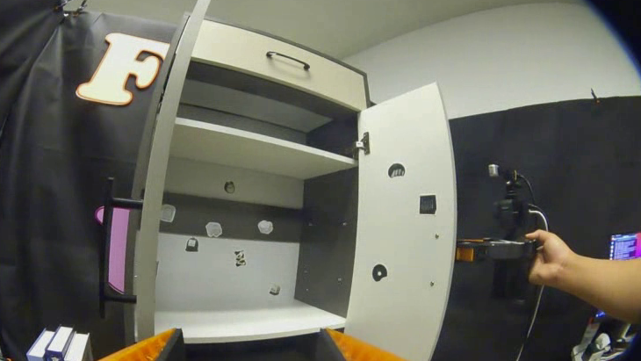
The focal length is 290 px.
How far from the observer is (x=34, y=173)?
0.44 meters

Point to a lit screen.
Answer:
[631, 244]

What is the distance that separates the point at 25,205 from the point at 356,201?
866 millimetres

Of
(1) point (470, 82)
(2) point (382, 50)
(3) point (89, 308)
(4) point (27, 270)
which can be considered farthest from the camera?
(2) point (382, 50)

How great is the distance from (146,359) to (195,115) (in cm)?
75.7

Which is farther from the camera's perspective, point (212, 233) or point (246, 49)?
point (212, 233)

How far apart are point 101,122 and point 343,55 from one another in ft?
7.30

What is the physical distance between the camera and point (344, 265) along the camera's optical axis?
2.189 feet

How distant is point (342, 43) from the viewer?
85.24 inches

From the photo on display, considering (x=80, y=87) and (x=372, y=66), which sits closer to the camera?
(x=80, y=87)

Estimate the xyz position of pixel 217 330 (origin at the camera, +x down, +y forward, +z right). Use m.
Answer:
(0.328, 0.439, -0.184)

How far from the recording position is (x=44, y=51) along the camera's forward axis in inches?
17.41

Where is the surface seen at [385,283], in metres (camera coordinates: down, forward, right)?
(0.234, 0.540, 0.146)

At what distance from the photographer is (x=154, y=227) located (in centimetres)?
17.6

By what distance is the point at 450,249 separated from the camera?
456mm

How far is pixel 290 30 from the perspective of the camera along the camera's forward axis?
2001mm

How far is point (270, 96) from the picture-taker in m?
0.67

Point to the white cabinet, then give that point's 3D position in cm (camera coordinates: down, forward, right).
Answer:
(254,152), at (-7.7, 65.0, -15.5)

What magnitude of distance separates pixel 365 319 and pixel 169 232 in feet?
1.74
